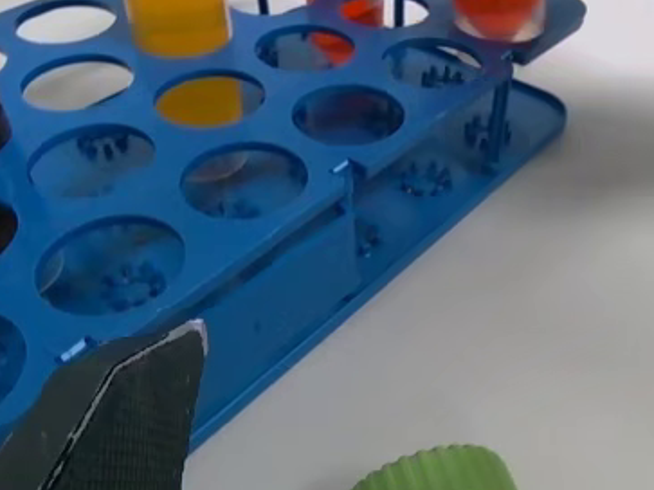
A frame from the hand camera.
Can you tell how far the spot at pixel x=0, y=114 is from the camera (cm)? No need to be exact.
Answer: 19
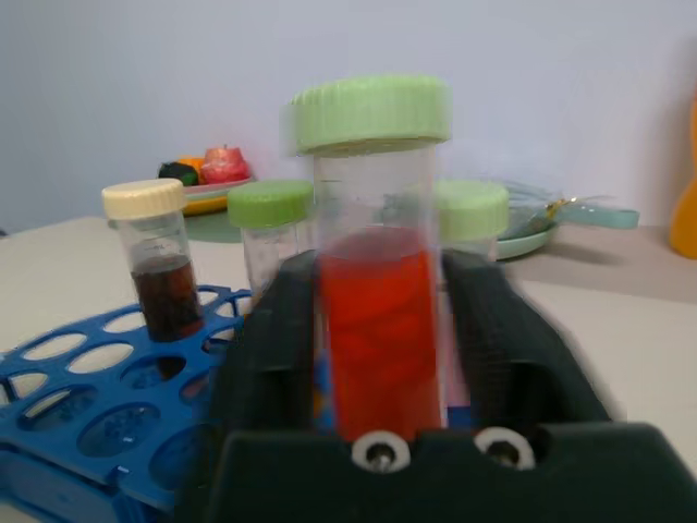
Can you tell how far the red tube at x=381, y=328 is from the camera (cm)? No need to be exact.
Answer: 10
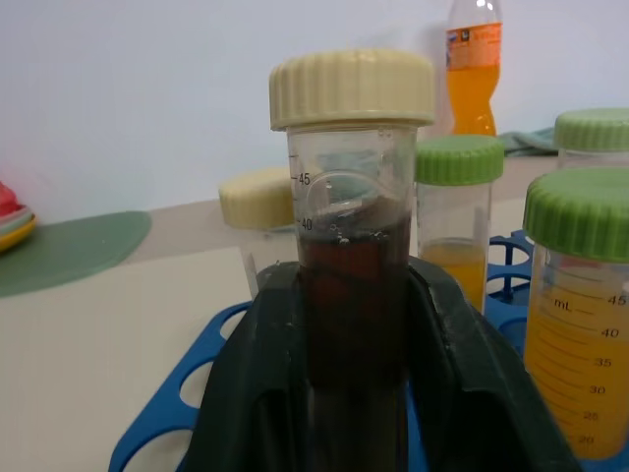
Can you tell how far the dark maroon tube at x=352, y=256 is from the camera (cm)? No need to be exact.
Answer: 8
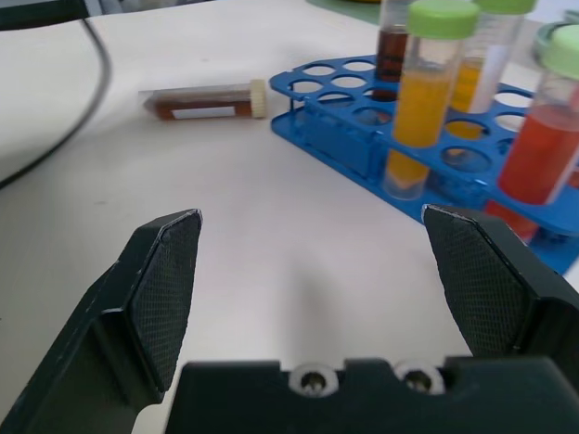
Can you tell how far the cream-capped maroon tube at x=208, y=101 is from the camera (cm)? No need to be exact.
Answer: 33
